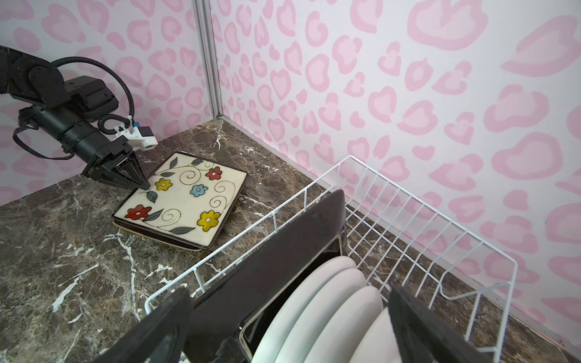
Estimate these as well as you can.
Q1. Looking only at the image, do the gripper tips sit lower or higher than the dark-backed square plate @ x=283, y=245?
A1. lower

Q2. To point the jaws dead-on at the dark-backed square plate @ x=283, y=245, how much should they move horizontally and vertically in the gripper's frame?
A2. left: 0.006 m, down: 0.052 m

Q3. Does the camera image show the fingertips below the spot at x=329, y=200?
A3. yes

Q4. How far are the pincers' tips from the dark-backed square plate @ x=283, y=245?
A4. 0.104 m

